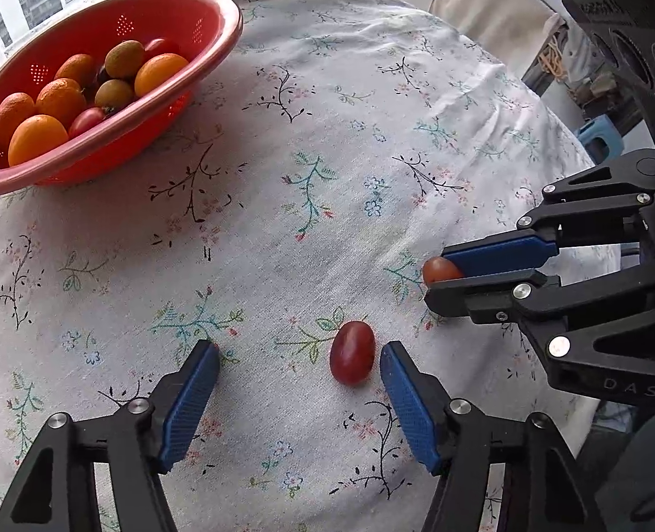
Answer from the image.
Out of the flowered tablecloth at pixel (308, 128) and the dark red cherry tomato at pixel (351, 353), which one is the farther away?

The flowered tablecloth

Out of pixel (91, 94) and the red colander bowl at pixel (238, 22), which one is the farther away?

Pixel (91, 94)

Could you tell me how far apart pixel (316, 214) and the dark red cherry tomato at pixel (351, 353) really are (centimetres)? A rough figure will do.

~7 cm

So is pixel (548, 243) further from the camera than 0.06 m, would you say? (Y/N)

Y

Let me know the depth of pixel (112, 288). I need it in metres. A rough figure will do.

~0.11 m

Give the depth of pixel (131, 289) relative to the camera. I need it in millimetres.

~117 mm

